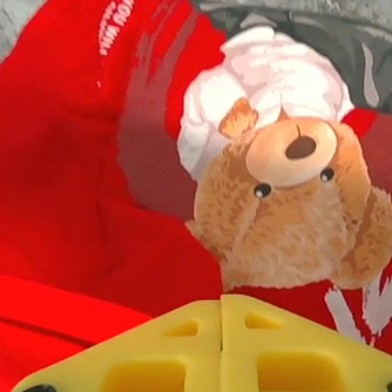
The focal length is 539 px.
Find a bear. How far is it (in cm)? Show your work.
Pixel: (300, 190)
Edges: (277, 288), (318, 118)
Span in pixels = √((318 − 277)² + (288 − 118)²) = 175 px
True span ≈ 9.7 cm
Distance from the camera = focal length × true span / span in pixels = 539 × 9.7 / 175 = 29.9 cm
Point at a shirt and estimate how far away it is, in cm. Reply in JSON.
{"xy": [19, 176], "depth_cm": 38.0}
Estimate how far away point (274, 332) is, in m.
0.08
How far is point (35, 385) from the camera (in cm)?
6.4
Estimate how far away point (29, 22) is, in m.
0.49
